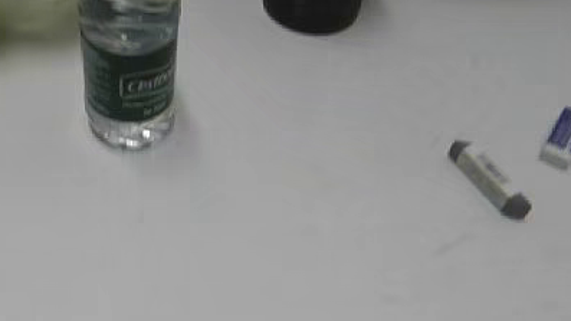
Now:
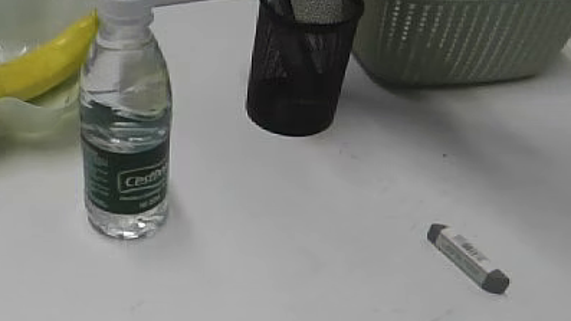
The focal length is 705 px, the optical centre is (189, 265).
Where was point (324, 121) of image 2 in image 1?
[347, 18]
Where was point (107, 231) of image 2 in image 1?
[109, 139]
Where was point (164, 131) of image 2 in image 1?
[172, 29]
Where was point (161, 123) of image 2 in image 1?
[169, 19]
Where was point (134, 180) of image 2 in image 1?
[137, 85]
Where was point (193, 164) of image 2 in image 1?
[203, 64]
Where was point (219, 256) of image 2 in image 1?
[227, 168]
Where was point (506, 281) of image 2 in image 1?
[528, 206]
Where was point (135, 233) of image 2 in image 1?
[139, 143]
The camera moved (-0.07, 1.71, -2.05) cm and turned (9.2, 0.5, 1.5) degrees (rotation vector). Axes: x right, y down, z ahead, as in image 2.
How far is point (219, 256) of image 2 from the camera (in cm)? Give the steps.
In image 1: (227, 168)
Lens distortion: small
Corrected for the turn = (227, 168) rotated by (-9.2, -0.5, -1.5) degrees = (219, 281)
Disparity in y = 281 − 256 = 25 px
Pixels from centre = 281 − 265 = 16 px
Depth = (focal length × move down − pixels from centre × move ahead) ÷ disparity = (705 × 1.71 − 16 × (-2.05)) ÷ 25 = (1205.55 − (-32.8)) ÷ 25 = 1238.35 ÷ 25 = 49.5 cm
